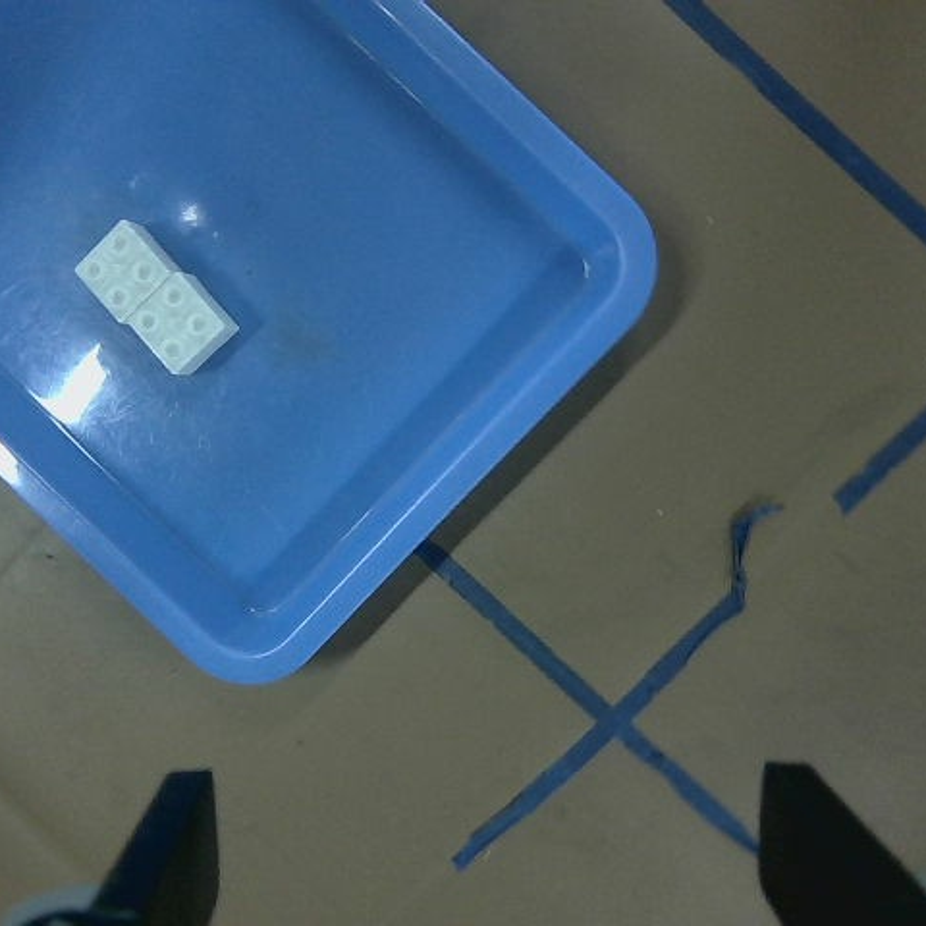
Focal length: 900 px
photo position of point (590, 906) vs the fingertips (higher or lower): lower
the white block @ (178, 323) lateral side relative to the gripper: left
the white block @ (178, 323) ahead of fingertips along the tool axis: 24 centimeters
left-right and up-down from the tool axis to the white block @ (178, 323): 12 centimeters left, 9 centimeters up
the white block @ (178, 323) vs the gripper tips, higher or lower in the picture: higher
